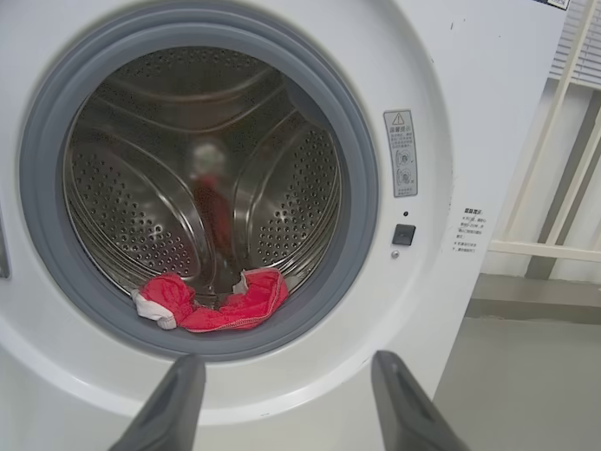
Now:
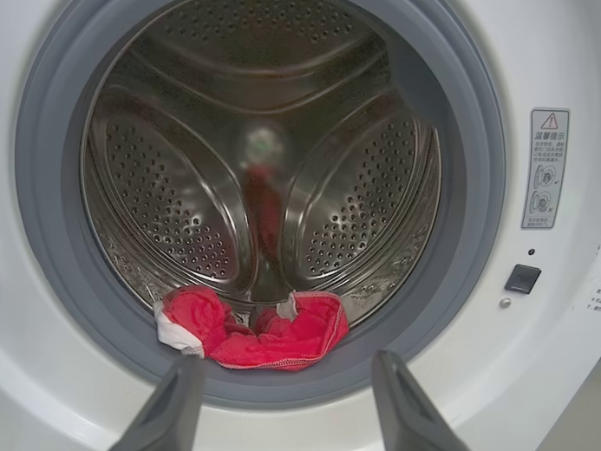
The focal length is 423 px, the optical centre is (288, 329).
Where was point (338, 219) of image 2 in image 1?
[280, 215]
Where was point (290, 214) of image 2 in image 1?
[238, 214]
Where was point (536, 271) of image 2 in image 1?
[412, 228]
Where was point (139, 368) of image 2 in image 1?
[125, 334]
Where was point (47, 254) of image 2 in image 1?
[48, 251]
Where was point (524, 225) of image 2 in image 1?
[396, 194]
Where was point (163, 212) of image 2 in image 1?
[128, 224]
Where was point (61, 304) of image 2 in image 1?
[61, 290]
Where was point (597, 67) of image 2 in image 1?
[420, 79]
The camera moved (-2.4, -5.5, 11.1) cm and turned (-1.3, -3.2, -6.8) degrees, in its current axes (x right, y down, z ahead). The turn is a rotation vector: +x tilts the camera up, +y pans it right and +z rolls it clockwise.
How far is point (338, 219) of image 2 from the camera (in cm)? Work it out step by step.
In image 1: (280, 215)
Lens distortion: small
With the camera's turn undone = (280, 215) rotated by (1.3, 3.2, 6.8) degrees = (318, 206)
Disparity in x = 318 - 338 = -20 px
Pixels from centre = 318 - 288 = 30 px
Depth = (focal length * move right - pixels from centre * move ahead) / disparity = (423 * (-2.4) - 30 * 11.1) / (-20) = (-1015.2 - 333) / (-20) = -1348.2 / (-20) = 67.4 cm
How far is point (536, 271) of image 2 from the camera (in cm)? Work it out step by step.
In image 1: (412, 228)
Lens distortion: small
With the camera's turn undone = (412, 228) rotated by (1.3, 3.2, 6.8) degrees = (451, 233)
Disparity in x = 451 - 536 = -85 px
Pixels from centre = 451 - 288 = 163 px
Depth = (focal length * move right - pixels from centre * move ahead) / disparity = (423 * (-2.4) - 163 * 11.1) / (-85) = (-1015.2 - 1809.3) / (-85) = -2824.5 / (-85) = 33.2 cm
